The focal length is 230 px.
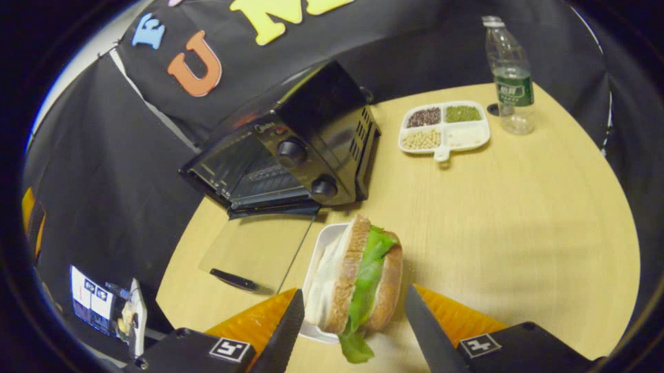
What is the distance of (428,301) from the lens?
0.104m

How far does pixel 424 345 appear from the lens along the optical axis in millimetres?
81

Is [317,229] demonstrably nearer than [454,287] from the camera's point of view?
No

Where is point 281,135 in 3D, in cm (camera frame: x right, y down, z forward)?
(-5.7, -6.6, 24.3)

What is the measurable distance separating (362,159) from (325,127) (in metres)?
0.097

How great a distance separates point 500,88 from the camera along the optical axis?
0.220 m

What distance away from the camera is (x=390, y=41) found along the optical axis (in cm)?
44.3

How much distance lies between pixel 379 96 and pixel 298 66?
269mm

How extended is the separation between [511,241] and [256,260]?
40.6cm

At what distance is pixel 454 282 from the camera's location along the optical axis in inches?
7.35

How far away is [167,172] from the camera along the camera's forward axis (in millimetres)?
847

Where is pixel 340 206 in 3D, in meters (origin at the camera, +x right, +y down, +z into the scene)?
(0.015, 0.037, 0.365)

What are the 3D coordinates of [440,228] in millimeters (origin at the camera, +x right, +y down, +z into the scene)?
(131, 56, 242)

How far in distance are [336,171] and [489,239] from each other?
210 millimetres

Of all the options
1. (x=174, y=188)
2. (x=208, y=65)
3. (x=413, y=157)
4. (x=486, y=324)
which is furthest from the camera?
(x=174, y=188)

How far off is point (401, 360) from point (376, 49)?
69.5 cm

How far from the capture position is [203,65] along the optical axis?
2.121 ft

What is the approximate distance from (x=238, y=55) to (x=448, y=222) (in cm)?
79.8

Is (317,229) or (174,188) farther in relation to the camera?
(174,188)

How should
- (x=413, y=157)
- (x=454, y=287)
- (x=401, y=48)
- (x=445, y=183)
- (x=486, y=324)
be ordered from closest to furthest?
(x=486, y=324), (x=454, y=287), (x=445, y=183), (x=413, y=157), (x=401, y=48)

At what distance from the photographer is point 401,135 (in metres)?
0.383

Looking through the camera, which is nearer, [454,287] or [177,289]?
[454,287]

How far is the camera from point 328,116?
293 millimetres
